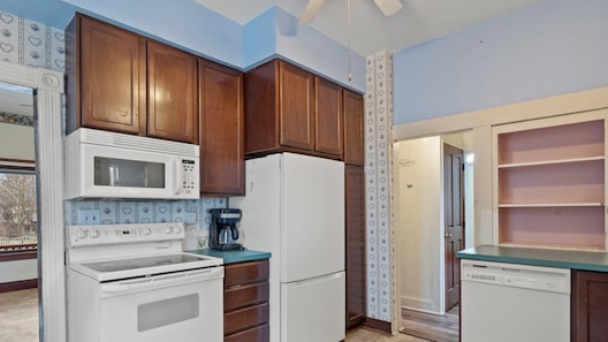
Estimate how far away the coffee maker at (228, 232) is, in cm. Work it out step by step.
Endpoints: (225, 208), (225, 251)
Physical size ≈ 36.1 cm
Apparent size = 251 − 208 = 43 px
Focal length ≈ 340 px
Depth = focal length × physical size ÷ apparent size = 340 × 36.1 ÷ 43 = 285.4 cm
